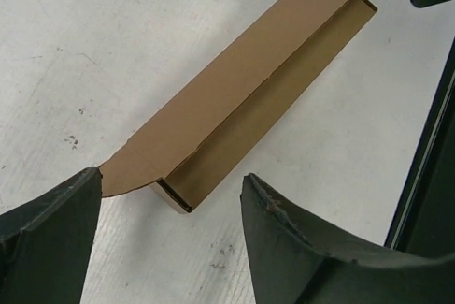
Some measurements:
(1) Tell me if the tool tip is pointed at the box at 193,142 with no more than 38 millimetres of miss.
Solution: yep
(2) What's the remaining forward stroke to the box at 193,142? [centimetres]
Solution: 3.2
